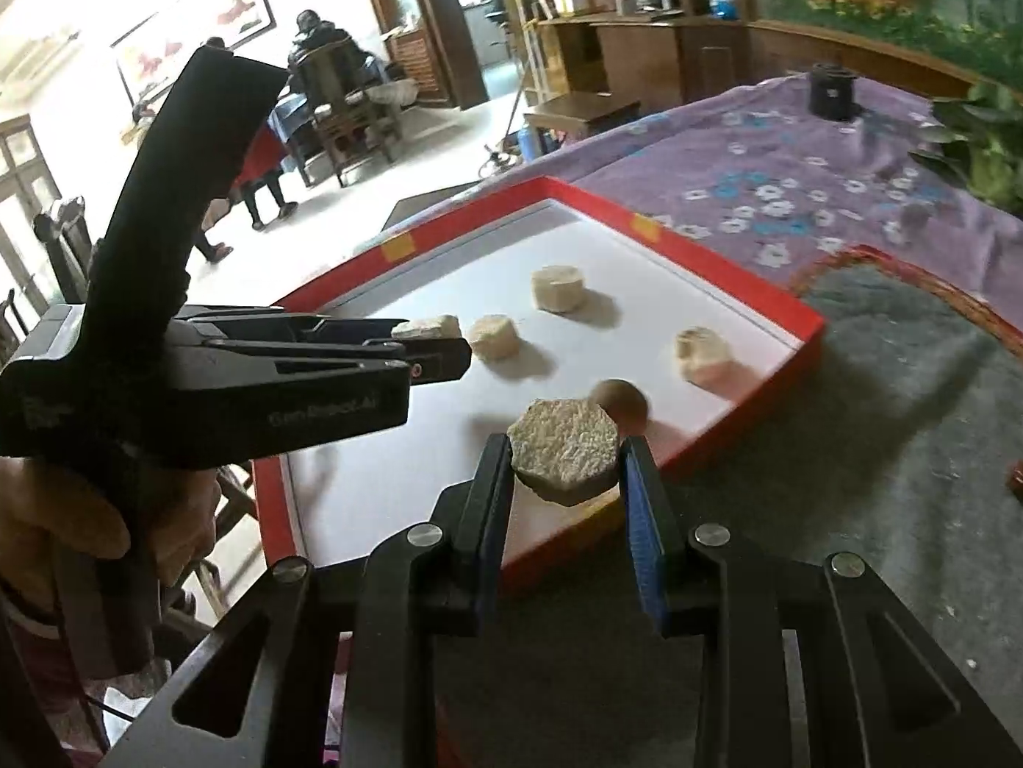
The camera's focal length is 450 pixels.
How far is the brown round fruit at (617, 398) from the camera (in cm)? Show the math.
Real size ~ 2.7 cm
Edge pixels: (603, 380), (644, 432)
Size in pixels = sqrt((644 - 603)**2 + (432 - 380)**2) = 66 px
Distance from the camera = focal length * real size / size in pixels = 450 * 2.7 / 66 = 18.4 cm
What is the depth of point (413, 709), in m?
0.04
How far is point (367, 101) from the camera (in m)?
2.58
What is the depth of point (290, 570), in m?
0.06
